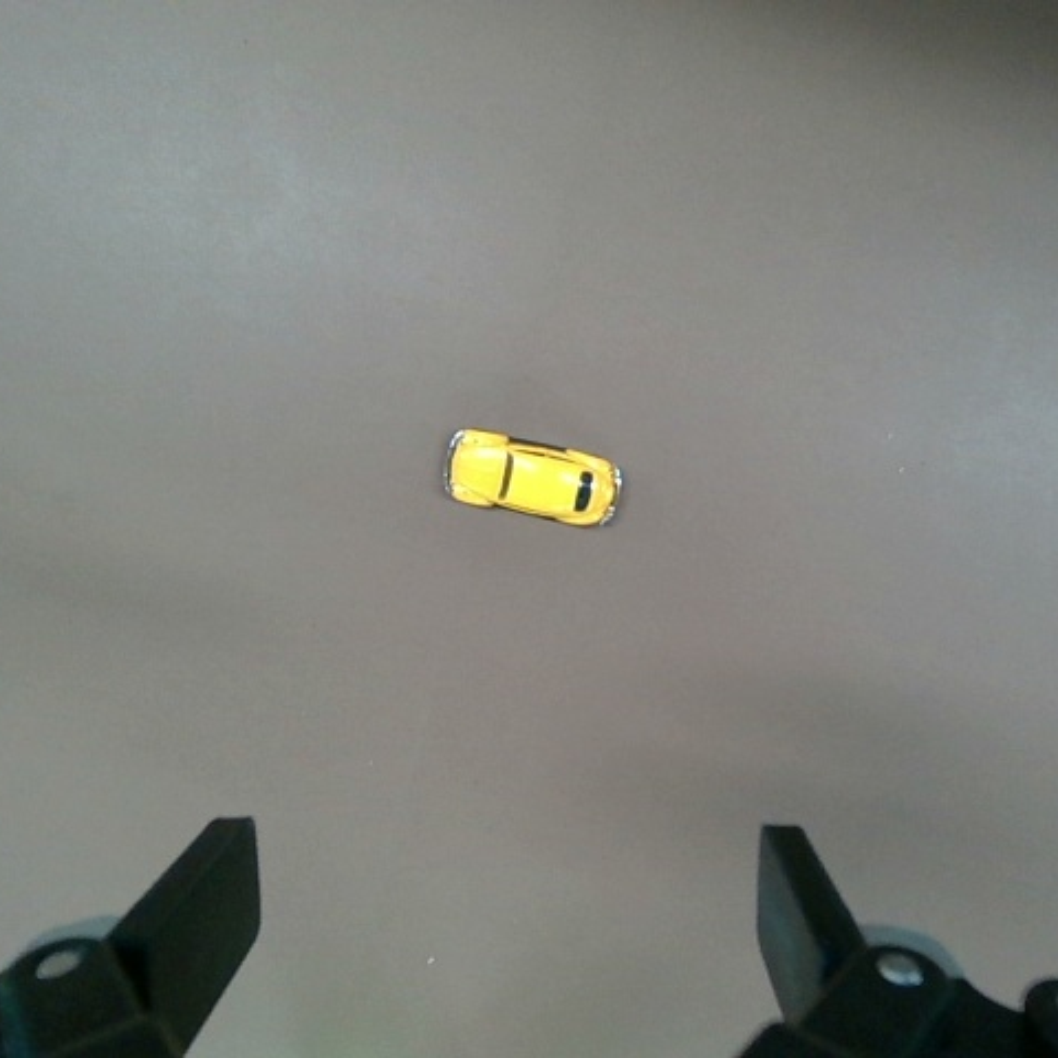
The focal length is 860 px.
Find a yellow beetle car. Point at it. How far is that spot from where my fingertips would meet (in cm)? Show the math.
Where the fingertips would meet: pixel (515, 842), depth ≈ 16.4 cm
Yellow beetle car: pixel (569, 486), depth ≈ 53.7 cm
Forward = object depth − fingertip depth = 53.7 − 16.4 = 37.3 cm
Right of the fingertips ≈ 0.9 cm
Down from the fingertips ≈ -8.9 cm
Total distance = √(forward² + right² + down²) = √(37.3² + 0.9² + (-8.9)²) = 38.4 cm
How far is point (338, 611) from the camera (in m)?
0.582
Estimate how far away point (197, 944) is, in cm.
12.6
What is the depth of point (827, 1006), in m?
0.102
